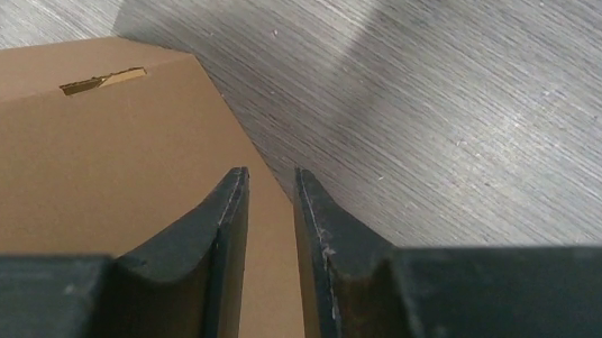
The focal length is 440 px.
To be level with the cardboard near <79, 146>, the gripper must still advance 1 cm.
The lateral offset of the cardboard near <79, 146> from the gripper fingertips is 7 cm left.
